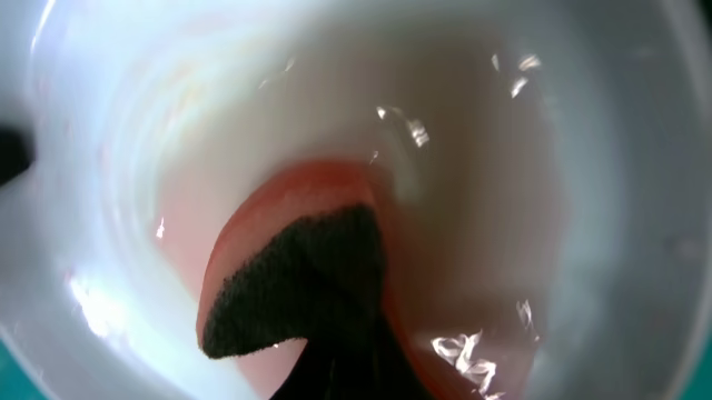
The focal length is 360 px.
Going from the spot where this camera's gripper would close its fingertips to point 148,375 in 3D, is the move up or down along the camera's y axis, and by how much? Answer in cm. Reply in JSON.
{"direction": "down", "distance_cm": 3.1}

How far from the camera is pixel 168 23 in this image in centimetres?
9.1

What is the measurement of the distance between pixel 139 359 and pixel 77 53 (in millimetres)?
106

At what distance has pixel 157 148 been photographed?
10.1 cm

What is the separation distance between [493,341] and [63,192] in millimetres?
141

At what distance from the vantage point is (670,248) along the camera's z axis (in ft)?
0.25

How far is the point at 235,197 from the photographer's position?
9.8cm

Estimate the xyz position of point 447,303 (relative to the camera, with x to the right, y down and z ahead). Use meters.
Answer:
(0.025, 0.027, 0.093)

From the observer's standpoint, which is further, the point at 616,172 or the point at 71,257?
the point at 71,257

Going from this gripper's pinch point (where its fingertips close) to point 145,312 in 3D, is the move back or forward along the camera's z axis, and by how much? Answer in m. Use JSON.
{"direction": "forward", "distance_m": 0.027}

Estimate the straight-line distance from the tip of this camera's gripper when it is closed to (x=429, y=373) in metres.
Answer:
0.03

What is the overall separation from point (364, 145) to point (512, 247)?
43 millimetres

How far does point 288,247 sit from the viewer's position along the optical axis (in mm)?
83

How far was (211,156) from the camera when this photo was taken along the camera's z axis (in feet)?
0.32

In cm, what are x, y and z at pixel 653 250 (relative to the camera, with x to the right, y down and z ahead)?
(6.6, 1.1, 7.8)

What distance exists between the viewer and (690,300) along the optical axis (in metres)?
0.08

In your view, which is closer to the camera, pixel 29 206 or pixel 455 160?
pixel 455 160

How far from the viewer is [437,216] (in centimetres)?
8.7

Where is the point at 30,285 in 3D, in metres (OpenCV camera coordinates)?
(-0.124, 0.033, 0.138)

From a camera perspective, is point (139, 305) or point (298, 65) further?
point (139, 305)

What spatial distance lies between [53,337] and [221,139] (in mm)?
121

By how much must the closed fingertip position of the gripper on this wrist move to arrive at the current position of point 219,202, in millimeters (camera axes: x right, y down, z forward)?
(-37, -34, 6)

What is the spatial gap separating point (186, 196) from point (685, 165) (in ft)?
0.39

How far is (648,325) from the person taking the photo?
8.3 cm
